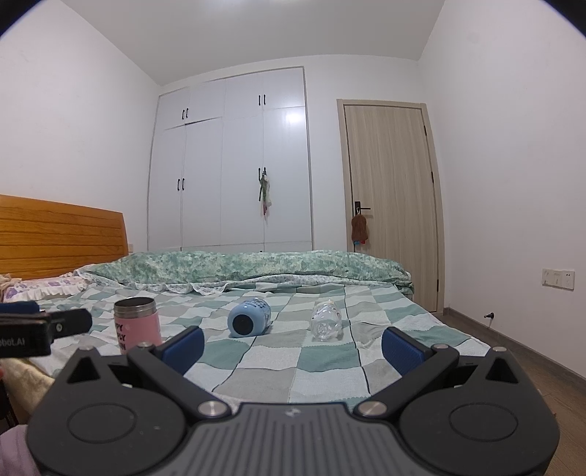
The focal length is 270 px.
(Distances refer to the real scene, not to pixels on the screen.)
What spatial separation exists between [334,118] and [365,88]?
1.654 ft

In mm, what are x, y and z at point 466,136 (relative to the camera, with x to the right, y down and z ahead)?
(1327, -983, 1637)

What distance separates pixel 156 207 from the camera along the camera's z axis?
2.53 meters

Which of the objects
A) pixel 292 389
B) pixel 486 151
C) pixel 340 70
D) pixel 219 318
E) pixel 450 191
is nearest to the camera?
pixel 292 389

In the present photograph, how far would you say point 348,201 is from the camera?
2321 mm

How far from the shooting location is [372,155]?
228.4 centimetres

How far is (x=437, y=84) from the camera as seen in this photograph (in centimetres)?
188.1

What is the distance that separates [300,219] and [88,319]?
2.18 metres

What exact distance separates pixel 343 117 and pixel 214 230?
1631 mm

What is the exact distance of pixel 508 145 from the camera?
1.15 meters

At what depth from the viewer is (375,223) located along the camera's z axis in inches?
90.87

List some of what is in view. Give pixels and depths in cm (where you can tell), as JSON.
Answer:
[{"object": "clear bottle", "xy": [326, 324]}, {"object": "checked bedspread", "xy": [330, 370], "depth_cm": 37.5}, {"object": "folded quilt", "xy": [249, 266], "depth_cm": 125.2}, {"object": "blue cup", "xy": [250, 321], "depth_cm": 54.3}]

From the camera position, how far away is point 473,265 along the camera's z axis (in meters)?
1.78

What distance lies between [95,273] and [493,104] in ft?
8.72

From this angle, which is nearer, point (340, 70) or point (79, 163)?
point (79, 163)

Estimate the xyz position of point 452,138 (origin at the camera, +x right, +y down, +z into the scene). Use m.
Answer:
(1.343, -1.064, 1.867)

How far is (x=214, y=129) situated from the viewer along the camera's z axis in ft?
7.96

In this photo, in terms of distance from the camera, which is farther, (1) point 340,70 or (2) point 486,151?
(1) point 340,70
